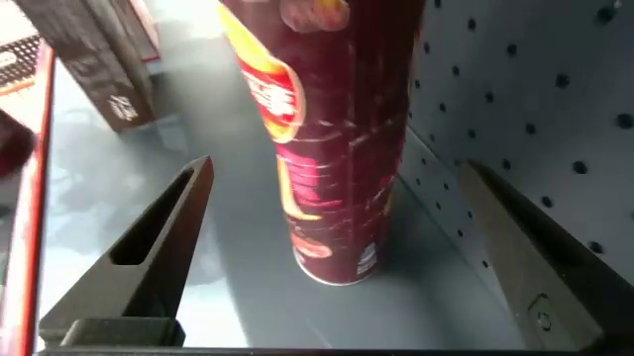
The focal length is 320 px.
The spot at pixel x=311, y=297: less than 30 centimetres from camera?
Yes.

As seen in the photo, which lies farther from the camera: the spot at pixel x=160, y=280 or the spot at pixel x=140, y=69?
The spot at pixel x=140, y=69.

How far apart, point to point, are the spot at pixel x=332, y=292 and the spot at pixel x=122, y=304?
Around 18.2 centimetres.

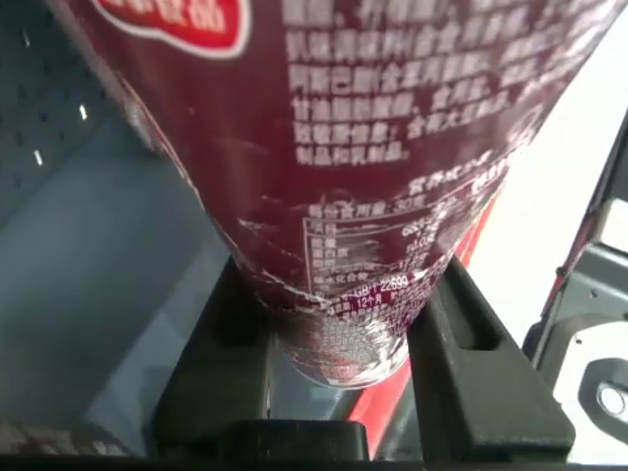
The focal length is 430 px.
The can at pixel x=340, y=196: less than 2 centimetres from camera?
No.

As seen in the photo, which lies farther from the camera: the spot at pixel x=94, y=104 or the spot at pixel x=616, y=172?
The spot at pixel x=616, y=172.

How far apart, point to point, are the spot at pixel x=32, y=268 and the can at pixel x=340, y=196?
Around 32.0 centimetres.

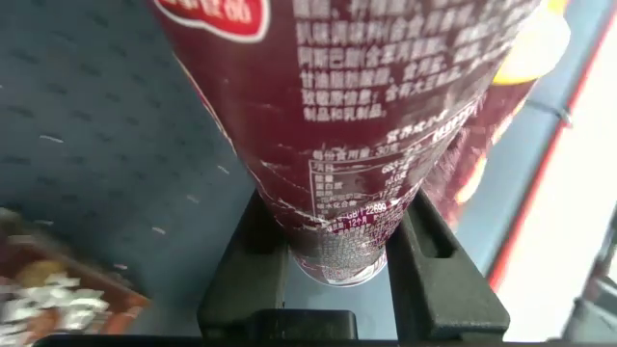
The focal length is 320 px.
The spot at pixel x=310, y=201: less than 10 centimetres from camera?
Yes.

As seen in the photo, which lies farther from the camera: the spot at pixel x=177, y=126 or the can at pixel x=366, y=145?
The spot at pixel x=177, y=126.

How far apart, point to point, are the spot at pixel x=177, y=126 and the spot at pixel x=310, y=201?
Around 26.5 centimetres.

